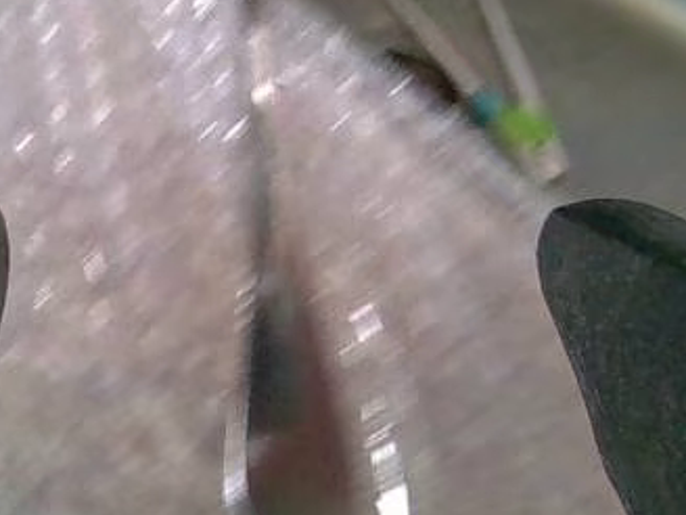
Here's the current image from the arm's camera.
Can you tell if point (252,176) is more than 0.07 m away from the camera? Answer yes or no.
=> Yes.
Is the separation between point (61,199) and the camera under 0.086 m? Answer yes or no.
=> No.
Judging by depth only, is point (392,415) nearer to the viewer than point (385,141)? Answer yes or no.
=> Yes.
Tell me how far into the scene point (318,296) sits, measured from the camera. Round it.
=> In camera coordinates, point (318,296) has a depth of 0.15 m.
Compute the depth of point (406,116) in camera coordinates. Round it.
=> The range from the camera to point (406,116) is 0.18 m.
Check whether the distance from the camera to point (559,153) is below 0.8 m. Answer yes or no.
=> Yes.
